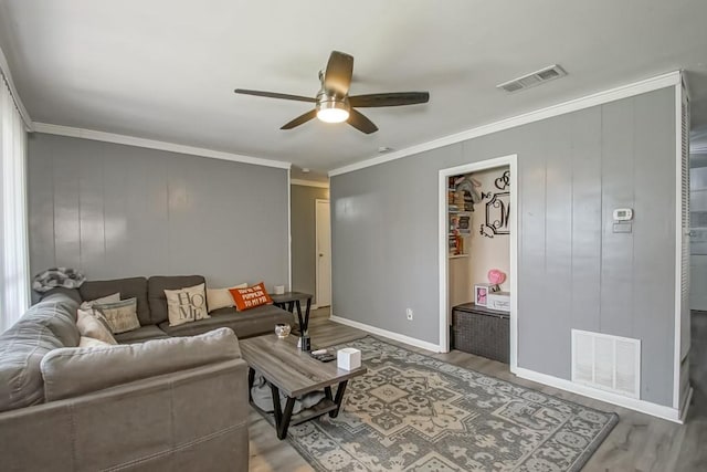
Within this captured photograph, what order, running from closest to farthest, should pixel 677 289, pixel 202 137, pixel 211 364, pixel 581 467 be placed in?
1. pixel 211 364
2. pixel 581 467
3. pixel 677 289
4. pixel 202 137

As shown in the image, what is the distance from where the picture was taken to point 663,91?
259 centimetres

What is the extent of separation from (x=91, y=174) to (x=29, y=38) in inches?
81.7

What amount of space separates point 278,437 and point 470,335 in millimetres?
2555

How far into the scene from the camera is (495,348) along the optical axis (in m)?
3.84

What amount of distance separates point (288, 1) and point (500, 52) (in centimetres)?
137

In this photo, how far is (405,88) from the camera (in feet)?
8.91

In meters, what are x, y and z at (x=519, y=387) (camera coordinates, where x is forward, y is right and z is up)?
(3.15, 1.53, -1.39)

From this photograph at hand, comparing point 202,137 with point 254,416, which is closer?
point 254,416

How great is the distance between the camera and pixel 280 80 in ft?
8.46

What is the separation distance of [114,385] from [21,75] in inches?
98.6

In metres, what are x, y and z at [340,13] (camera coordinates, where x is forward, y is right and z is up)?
(1.84, -0.07, 1.19)

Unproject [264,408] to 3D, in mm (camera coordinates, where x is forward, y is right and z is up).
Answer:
(2760, -715, -1386)

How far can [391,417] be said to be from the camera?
2633mm

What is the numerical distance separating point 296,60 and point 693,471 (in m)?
3.51

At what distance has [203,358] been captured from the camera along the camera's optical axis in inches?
67.5

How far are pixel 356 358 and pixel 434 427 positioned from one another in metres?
0.76

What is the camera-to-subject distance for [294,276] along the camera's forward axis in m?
6.45

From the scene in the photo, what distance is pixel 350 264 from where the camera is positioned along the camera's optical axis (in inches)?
218

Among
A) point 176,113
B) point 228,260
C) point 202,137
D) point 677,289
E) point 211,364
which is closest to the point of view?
point 211,364

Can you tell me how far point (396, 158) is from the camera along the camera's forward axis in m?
4.74

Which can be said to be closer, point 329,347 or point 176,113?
point 176,113

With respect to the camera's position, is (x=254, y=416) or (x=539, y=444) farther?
(x=254, y=416)
